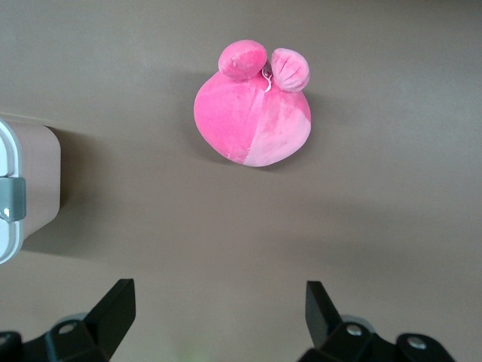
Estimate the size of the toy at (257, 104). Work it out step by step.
True size: about 17.5 cm
Endpoints: (199, 90), (310, 118)
Size in the image = sqrt((310 - 199)^2 + (118 - 90)^2) = 114 px
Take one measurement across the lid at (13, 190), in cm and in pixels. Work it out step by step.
True size: about 19.1 cm
Endpoints: (13, 131), (13, 256)
Size in the image = 256 - 131 = 125 px
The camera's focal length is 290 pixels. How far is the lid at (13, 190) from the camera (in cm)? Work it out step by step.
Distance from the camera = focal length * true size / size in the image = 290 * 19.1 / 125 = 44.3 cm
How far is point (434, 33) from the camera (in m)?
0.494
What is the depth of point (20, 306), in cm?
62.9
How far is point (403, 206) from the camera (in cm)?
55.8
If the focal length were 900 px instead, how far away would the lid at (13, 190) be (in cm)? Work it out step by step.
Distance from the camera = focal length * true size / size in the image = 900 * 19.1 / 125 = 137.5 cm
